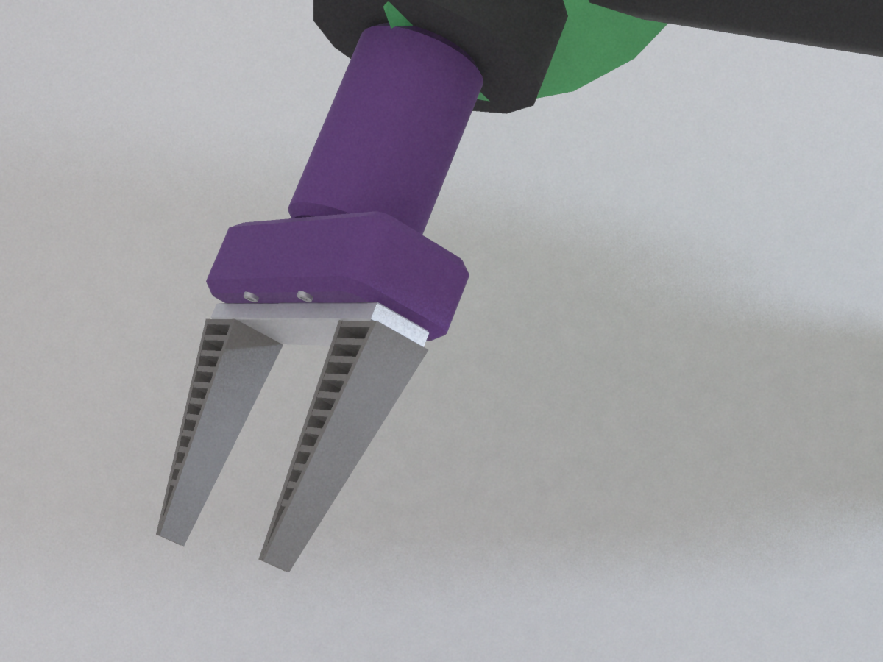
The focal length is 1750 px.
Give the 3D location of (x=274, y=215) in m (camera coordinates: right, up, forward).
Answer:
(-0.075, 0.052, 0.785)

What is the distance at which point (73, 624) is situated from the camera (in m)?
0.664

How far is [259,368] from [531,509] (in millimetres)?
157

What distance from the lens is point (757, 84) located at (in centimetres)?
82.8

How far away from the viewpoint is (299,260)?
53.4 centimetres

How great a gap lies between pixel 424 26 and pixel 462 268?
84mm

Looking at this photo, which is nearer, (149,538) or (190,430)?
(190,430)

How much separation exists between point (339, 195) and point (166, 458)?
0.677ft

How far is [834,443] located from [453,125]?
24.0cm

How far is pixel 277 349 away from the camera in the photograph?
58.4 centimetres

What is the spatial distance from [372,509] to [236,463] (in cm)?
6.0

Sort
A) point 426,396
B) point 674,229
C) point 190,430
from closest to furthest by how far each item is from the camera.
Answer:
1. point 190,430
2. point 426,396
3. point 674,229

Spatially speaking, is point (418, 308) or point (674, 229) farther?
point (674, 229)

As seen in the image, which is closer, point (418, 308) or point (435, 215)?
point (418, 308)

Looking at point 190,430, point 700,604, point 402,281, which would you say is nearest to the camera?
point 402,281

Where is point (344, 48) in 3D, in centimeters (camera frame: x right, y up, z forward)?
(-3.3, 9.7, 60.0)

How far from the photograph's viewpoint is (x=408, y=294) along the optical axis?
0.516 m

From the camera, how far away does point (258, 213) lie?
786 millimetres

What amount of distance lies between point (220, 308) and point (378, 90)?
0.094m

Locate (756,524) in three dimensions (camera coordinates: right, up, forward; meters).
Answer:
(0.123, -0.075, 0.684)

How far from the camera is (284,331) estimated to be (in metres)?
0.565

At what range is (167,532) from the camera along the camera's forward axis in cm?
56.2

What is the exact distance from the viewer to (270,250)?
553mm
